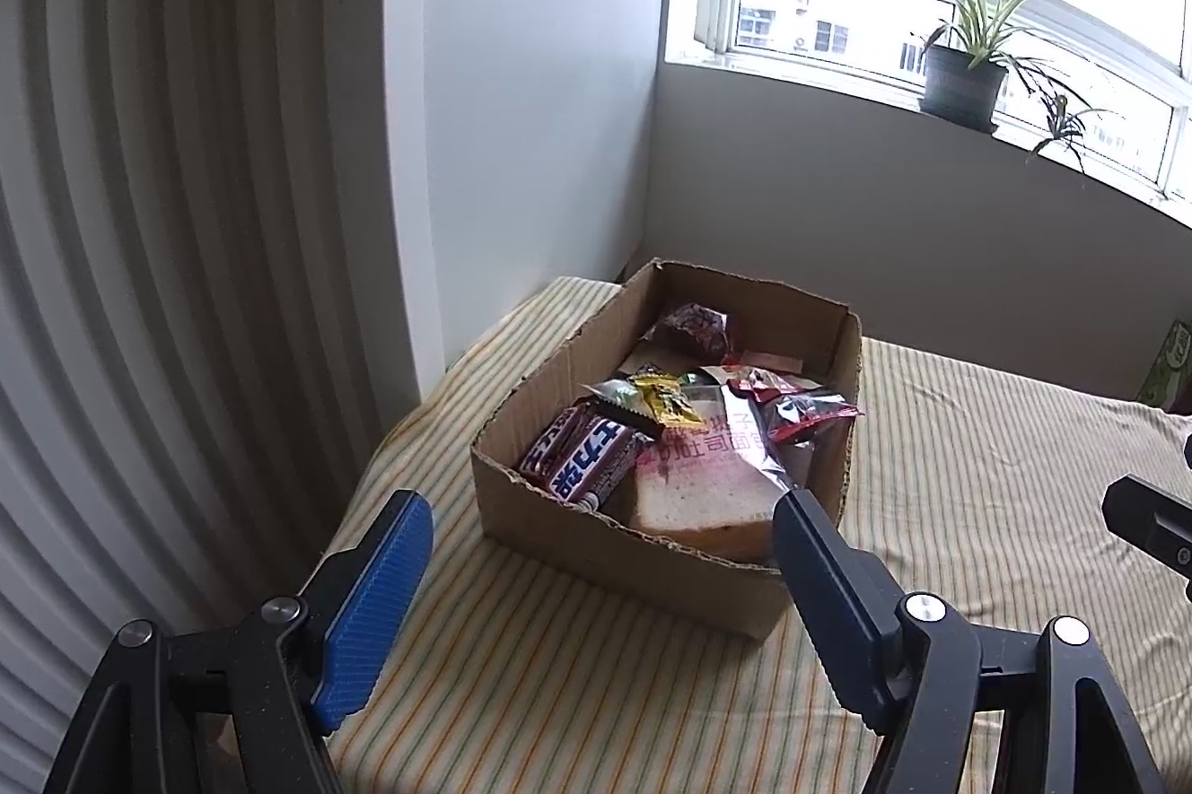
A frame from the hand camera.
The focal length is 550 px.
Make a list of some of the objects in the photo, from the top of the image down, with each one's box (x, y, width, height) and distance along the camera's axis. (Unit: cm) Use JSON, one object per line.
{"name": "brown cardboard box", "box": [471, 260, 390, 380], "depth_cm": 20.7}
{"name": "red snack packet", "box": [644, 302, 89, 62], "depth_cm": 40.0}
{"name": "yellow snack packet", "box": [629, 371, 76, 58], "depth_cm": 30.4}
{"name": "brown snack package", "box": [630, 388, 160, 175], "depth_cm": 26.4}
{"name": "red snack packet", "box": [762, 391, 100, 54], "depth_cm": 29.0}

